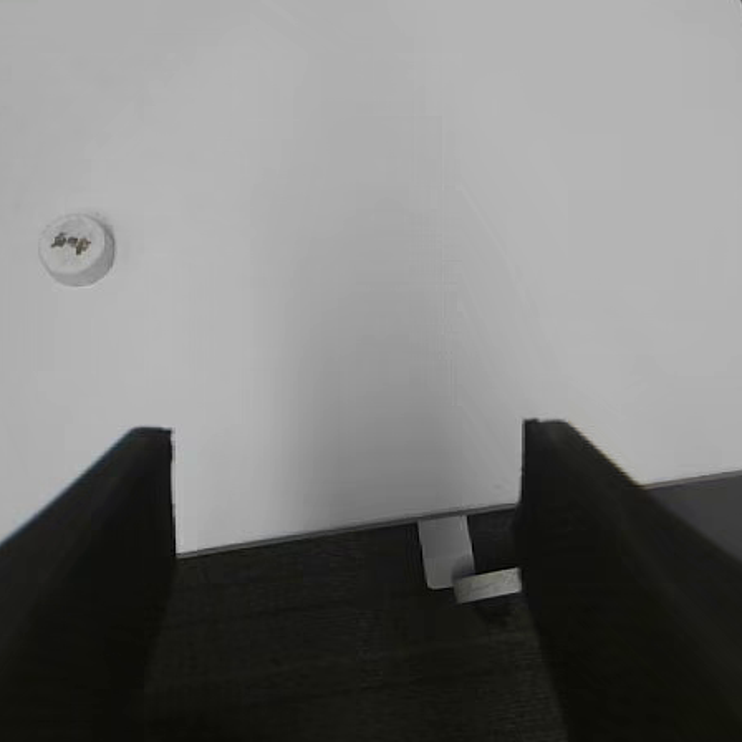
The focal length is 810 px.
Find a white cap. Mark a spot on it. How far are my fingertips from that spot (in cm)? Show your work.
Where the fingertips would meet: pixel (352, 483), depth ≈ 12.1 cm
White cap: pixel (75, 244), depth ≈ 36.3 cm
Ahead = object depth − fingertip depth = 36.3 − 12.1 = 24.2 cm
Right of the fingertips ≈ -12.5 cm
Down from the fingertips ≈ -5.6 cm
Straight-line distance = √(ahead² + right² + down²) = √(24.2² + (-12.5)² + (-5.6)²) = 27.8 cm
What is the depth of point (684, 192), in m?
0.378
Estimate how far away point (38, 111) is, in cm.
38.9
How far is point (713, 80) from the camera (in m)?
0.401
